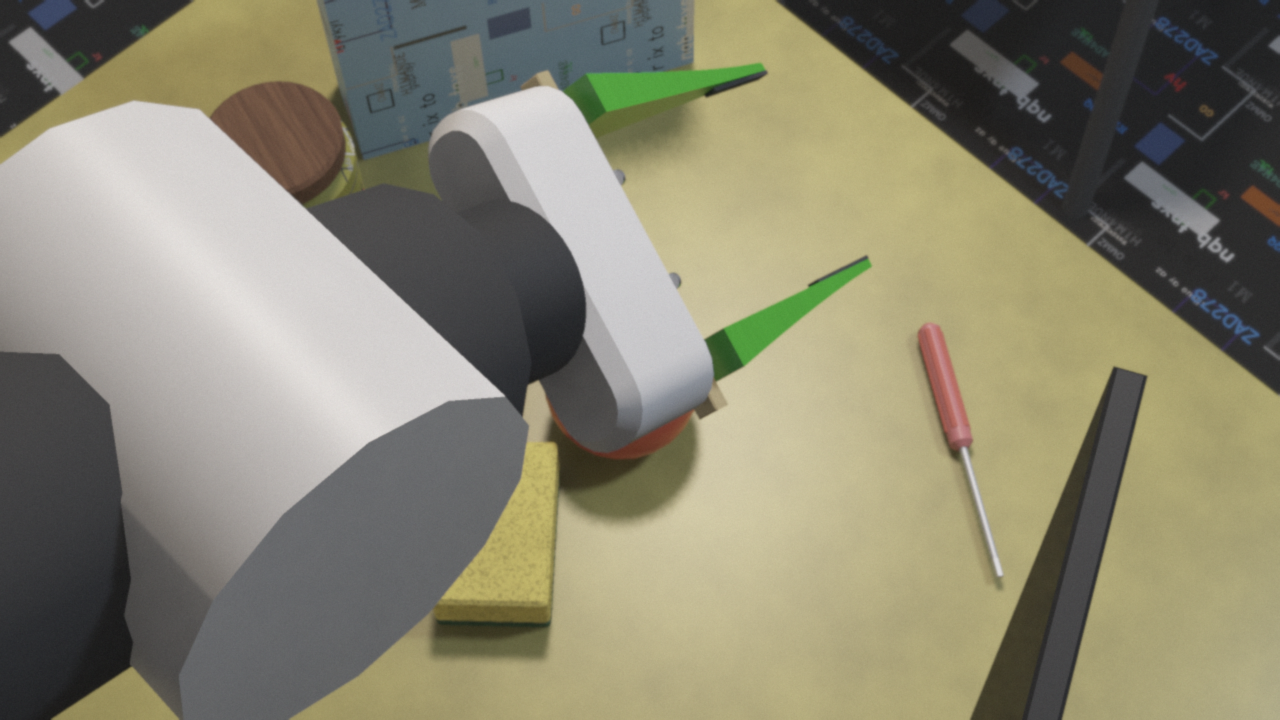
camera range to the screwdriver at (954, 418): 1001 millimetres
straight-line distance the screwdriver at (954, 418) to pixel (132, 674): 427 millimetres
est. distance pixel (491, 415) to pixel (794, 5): 1845 millimetres
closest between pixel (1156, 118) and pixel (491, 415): pixel (491, 415)
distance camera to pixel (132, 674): 958 millimetres
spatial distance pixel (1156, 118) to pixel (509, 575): 1401 millimetres
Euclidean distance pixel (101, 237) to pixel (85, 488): 58 millimetres
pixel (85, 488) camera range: 408 millimetres
